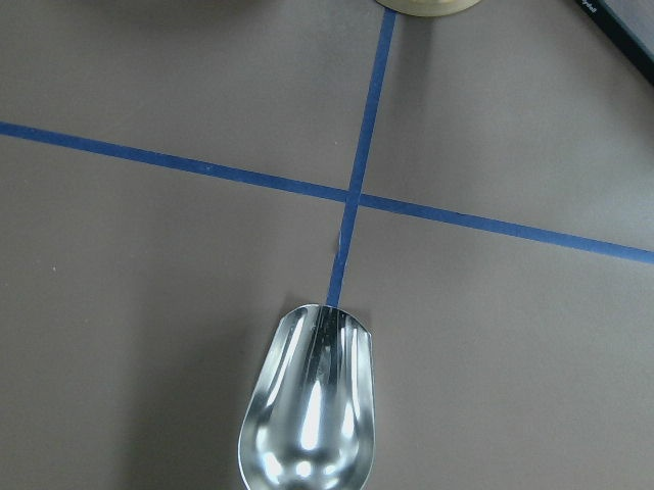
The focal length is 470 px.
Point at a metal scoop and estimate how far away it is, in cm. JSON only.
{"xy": [308, 431], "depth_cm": 34.6}
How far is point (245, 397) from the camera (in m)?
0.373
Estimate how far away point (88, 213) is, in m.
0.372
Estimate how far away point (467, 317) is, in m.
0.381
